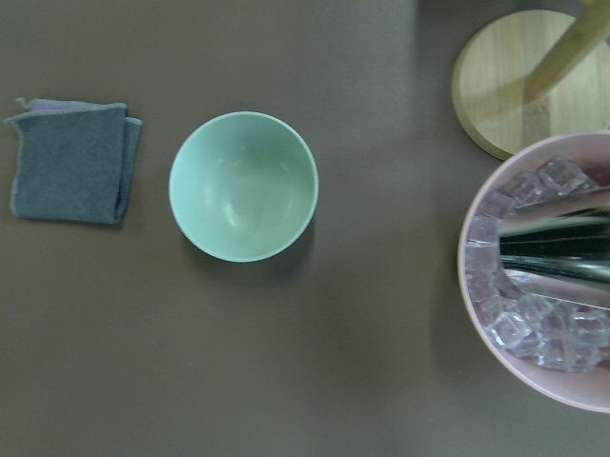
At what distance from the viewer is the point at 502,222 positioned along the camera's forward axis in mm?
337

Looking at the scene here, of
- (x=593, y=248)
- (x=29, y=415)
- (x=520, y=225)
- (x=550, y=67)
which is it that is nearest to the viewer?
(x=593, y=248)

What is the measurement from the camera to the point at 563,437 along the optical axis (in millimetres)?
387

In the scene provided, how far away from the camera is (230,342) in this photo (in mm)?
432

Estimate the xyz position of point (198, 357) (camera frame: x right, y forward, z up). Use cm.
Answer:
(-10.6, 43.5, -12.9)

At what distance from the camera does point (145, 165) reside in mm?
462

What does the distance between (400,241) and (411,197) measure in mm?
43

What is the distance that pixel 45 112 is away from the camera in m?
0.47

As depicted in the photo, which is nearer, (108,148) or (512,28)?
(512,28)

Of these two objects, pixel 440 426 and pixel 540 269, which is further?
pixel 440 426

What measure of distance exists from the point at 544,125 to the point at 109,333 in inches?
18.31

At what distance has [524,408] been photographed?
0.39m

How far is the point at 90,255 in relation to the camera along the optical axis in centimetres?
46.0

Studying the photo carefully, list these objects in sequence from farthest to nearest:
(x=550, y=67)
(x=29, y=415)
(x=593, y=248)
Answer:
(x=29, y=415) > (x=550, y=67) > (x=593, y=248)

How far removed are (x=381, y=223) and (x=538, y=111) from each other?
0.566 feet

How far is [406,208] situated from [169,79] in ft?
0.93

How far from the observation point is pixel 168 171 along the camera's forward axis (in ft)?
1.50

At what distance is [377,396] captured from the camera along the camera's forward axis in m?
0.41

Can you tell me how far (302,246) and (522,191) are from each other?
7.85 inches

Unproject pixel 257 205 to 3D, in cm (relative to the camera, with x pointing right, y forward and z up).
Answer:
(-4.8, 43.8, 2.2)

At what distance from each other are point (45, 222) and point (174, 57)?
22.4cm

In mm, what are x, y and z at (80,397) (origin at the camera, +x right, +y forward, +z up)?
(-229, 446, -173)

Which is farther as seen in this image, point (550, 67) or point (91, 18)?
point (91, 18)
